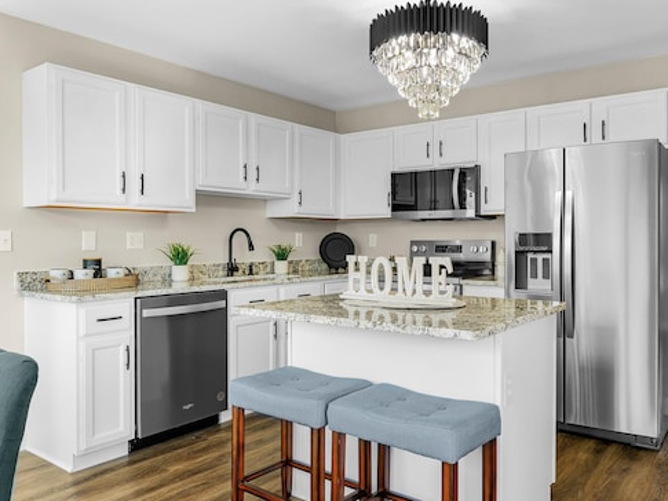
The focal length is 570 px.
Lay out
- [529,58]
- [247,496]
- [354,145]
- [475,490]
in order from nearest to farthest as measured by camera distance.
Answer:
1. [475,490]
2. [247,496]
3. [529,58]
4. [354,145]

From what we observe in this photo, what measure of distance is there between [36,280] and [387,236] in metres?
2.87

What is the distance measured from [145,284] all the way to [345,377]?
6.41ft

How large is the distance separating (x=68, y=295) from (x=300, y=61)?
7.10 feet

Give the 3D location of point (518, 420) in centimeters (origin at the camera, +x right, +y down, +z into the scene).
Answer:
(72, 66, 217)

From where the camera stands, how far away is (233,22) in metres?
3.33

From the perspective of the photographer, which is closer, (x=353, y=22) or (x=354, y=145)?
(x=353, y=22)

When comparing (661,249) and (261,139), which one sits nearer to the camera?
(661,249)

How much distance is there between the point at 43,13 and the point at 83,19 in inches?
7.8

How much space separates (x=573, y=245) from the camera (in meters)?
3.34

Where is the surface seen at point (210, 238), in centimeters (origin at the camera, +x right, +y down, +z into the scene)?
(-94, -9, 437)

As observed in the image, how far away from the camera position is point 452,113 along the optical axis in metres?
4.68

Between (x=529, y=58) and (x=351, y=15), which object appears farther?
(x=529, y=58)

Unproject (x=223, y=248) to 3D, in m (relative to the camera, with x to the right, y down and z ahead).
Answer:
(-0.85, -0.02, 4.48)

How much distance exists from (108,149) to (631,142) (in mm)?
3013

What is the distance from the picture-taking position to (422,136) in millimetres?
4610

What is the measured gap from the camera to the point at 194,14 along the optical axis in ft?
10.6

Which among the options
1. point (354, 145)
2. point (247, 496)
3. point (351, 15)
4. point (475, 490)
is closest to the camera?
point (475, 490)

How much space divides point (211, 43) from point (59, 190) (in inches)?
52.0

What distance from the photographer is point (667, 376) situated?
3.44m

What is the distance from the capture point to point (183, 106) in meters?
3.77

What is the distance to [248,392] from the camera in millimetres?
2220

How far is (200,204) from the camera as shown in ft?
14.1
